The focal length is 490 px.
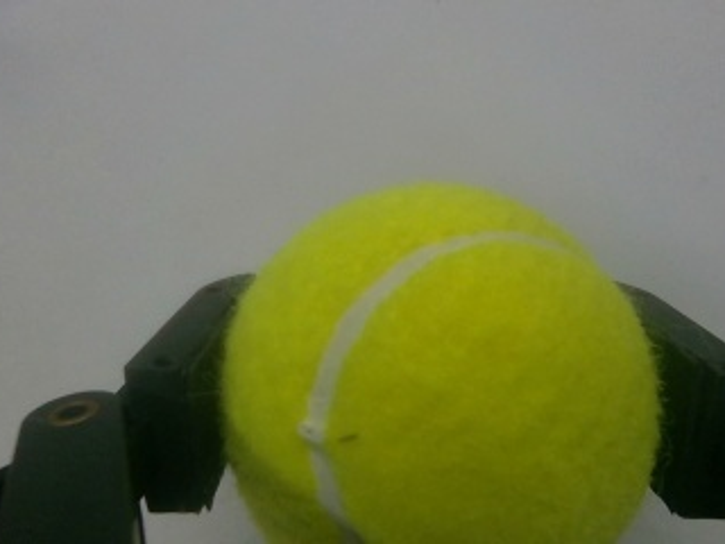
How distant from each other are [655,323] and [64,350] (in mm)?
166

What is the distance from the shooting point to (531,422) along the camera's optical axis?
0.202 ft

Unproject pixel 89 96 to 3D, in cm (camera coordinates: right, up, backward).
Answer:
(-12.8, 8.2, -23.2)

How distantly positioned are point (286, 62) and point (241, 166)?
0.226ft

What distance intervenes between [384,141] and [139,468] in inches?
6.25

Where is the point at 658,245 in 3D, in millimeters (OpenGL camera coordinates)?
(98, 9, -161)

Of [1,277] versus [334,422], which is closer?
[334,422]

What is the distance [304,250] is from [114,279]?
0.420 feet

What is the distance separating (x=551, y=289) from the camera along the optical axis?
6.6cm

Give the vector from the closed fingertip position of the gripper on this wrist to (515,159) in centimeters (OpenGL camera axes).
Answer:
(4.7, 4.9, -7.5)

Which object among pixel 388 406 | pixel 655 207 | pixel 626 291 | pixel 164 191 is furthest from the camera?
pixel 164 191

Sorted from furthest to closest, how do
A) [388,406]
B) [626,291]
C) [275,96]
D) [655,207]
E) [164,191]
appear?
[275,96]
[164,191]
[655,207]
[626,291]
[388,406]

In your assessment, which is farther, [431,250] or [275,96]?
[275,96]

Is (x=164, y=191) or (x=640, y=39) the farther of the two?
(x=640, y=39)

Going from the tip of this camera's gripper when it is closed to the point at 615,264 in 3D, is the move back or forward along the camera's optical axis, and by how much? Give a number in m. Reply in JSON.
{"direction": "forward", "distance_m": 0.047}

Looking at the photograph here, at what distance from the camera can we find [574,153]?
187 mm

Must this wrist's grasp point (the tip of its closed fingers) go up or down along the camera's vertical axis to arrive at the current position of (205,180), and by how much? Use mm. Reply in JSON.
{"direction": "up", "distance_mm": 43}

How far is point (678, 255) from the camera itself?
158mm

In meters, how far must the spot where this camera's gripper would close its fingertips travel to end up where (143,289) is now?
0.103

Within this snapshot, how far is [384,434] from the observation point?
0.060 meters

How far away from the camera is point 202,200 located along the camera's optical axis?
0.623 feet

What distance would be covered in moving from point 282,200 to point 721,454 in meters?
0.153

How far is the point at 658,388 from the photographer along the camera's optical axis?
0.075 m

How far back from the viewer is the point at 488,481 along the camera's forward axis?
0.060 metres

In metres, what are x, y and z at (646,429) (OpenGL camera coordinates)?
(0.041, -0.023, -0.070)

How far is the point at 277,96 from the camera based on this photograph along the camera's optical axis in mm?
220

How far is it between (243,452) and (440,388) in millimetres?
29
